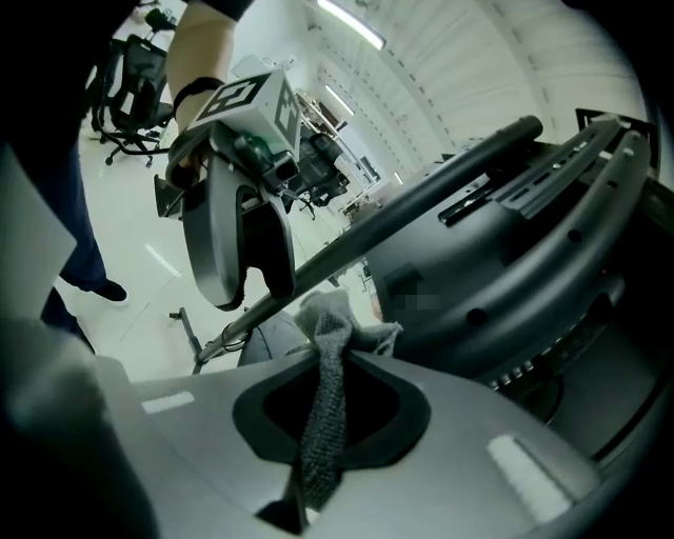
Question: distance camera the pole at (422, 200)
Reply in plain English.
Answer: From where the picture was taken, the pole at (422, 200) is about 221 millimetres away.

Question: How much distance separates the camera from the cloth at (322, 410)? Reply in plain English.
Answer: Seen from the camera, the cloth at (322, 410) lies at a depth of 79 millimetres.

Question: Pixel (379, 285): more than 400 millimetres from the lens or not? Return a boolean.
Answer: False

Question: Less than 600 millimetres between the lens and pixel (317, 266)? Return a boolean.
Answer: True

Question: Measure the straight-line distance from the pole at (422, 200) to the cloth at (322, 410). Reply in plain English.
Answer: The real-world distance between the pole at (422, 200) and the cloth at (322, 410) is approximately 281 millimetres.

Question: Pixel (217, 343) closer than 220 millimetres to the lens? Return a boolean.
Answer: False

